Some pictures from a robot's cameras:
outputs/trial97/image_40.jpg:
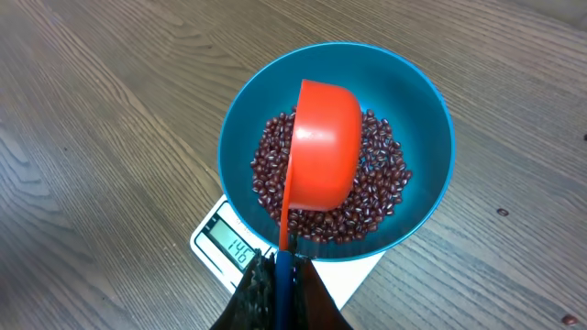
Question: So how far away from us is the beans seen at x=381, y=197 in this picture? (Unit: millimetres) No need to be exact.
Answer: 245

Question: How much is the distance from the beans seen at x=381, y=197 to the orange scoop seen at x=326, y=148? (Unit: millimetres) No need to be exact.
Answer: 141

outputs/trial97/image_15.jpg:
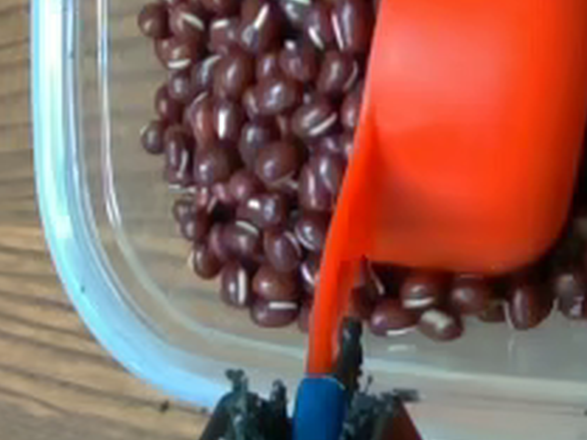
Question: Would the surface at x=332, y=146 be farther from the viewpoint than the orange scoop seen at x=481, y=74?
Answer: yes

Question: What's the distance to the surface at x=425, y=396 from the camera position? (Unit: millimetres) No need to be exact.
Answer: 204

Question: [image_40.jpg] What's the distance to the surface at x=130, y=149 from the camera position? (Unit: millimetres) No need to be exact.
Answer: 373

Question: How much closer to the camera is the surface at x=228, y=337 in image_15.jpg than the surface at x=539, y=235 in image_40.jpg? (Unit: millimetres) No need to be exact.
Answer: 97

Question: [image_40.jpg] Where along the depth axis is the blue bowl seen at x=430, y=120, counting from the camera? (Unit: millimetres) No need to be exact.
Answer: 218

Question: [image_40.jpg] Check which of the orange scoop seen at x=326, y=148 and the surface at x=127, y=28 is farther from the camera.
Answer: surface at x=127, y=28

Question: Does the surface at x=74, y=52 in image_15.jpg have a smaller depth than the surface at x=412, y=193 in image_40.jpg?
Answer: yes

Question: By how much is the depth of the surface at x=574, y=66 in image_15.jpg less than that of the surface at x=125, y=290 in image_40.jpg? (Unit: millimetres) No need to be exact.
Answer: 197

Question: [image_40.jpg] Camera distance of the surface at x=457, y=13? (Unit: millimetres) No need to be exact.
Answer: 346

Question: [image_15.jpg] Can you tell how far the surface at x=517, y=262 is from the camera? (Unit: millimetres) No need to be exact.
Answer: 131

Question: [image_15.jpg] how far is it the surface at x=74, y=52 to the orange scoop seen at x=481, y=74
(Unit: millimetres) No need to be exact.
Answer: 78

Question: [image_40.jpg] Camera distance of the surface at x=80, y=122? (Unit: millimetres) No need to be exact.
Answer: 405

